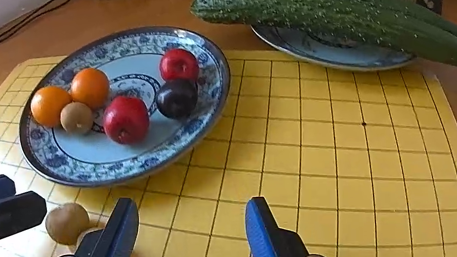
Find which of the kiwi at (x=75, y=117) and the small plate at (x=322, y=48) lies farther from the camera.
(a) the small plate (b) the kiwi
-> (a)
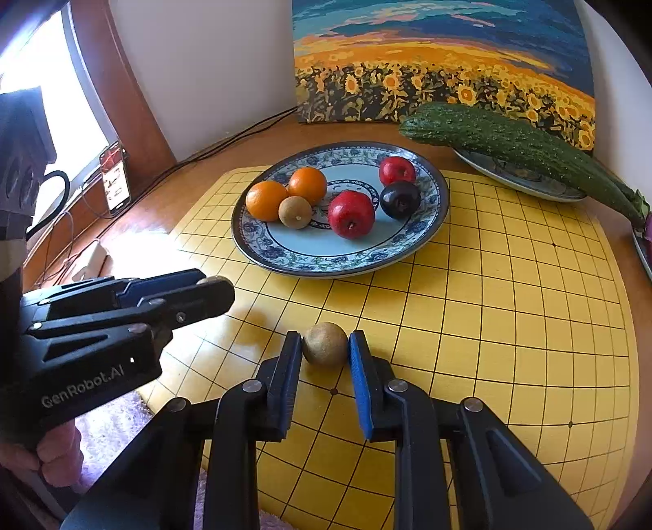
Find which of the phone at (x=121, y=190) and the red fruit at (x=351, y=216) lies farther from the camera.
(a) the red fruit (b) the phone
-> (b)
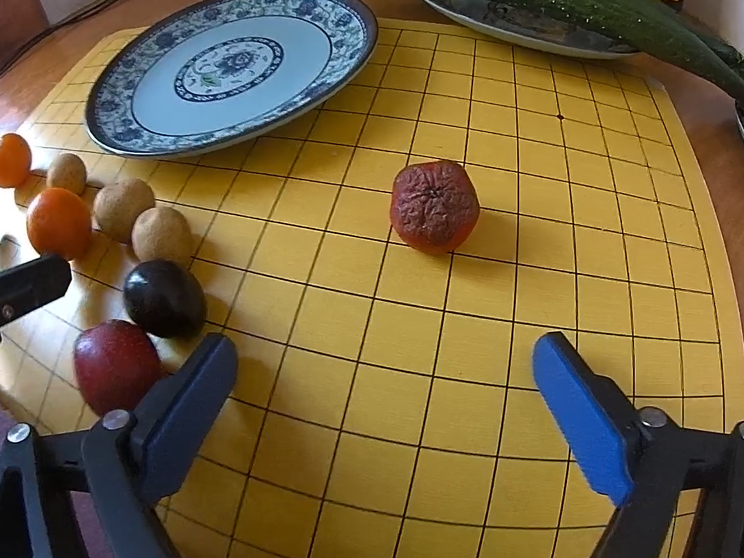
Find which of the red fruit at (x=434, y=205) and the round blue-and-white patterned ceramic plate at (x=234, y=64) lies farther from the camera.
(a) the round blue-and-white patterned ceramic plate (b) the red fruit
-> (a)
